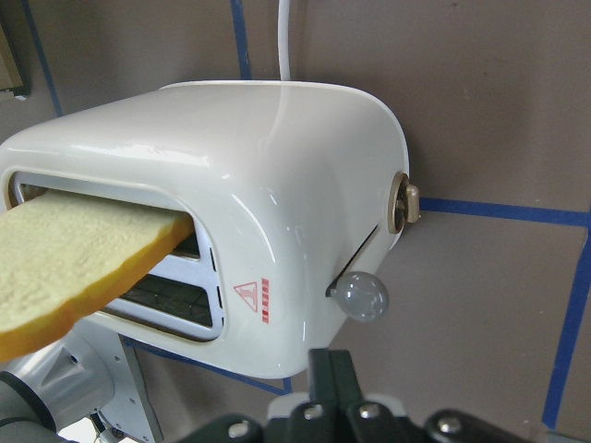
Which is closer to where the photo was taken from, point (28, 366) or point (199, 209)? Answer: point (199, 209)
Could you work out the distance between point (152, 161) and point (199, 209) (cm)? Leave out the unit. Answer: 3.2
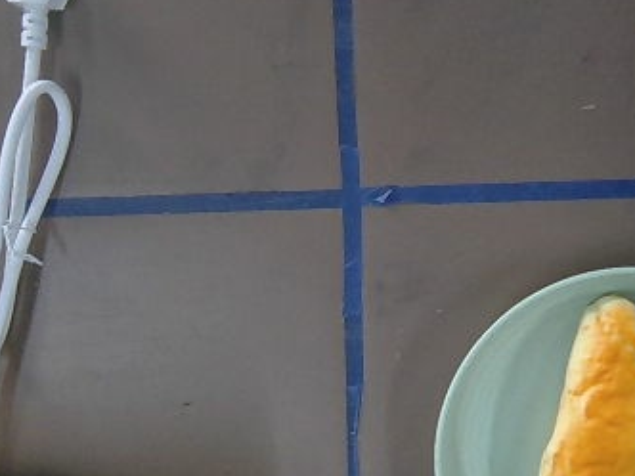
Could you work out the distance between point (46, 213) and point (469, 238) (cm)? Leave out the unit. Answer: 22.6
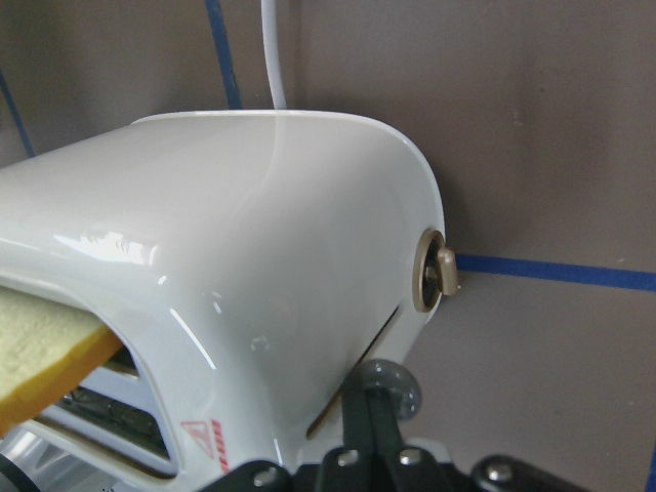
Could you work out the distance between point (444, 152) and point (256, 355) (cm)? Leave out the unit. Answer: 15.2
